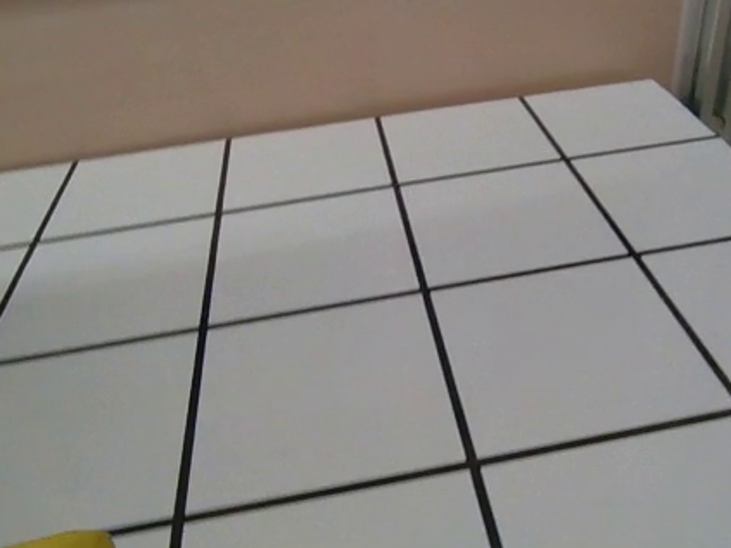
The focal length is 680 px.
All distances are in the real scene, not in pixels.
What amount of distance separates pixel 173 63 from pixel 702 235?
33.1cm

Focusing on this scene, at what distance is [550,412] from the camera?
242 millimetres

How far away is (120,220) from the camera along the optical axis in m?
0.399

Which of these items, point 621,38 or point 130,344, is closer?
point 130,344

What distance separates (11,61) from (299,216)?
0.211m

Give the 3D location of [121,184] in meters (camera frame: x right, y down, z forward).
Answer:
(-0.147, -0.054, 0.437)

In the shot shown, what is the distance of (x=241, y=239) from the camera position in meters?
0.367

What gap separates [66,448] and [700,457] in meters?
0.228

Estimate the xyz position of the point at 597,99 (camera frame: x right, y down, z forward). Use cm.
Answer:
(15.7, -11.8, 45.3)

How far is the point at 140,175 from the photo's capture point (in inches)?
17.42

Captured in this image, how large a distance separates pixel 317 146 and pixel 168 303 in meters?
0.161

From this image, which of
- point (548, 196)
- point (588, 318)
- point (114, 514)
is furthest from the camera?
point (548, 196)

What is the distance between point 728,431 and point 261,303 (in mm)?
203

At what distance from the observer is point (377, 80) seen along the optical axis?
468 mm

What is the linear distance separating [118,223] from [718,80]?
0.403 meters

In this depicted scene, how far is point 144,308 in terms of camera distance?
329 mm

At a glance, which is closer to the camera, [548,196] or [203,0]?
[548,196]

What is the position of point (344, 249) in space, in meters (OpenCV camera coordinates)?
(-0.010, -0.012, 0.346)

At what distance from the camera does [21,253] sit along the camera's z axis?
385 mm

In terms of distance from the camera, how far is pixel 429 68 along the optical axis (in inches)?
18.32

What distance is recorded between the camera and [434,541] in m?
0.207

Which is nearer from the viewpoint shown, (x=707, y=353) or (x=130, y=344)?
(x=707, y=353)

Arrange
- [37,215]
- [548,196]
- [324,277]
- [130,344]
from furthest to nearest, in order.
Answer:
[37,215] → [548,196] → [324,277] → [130,344]
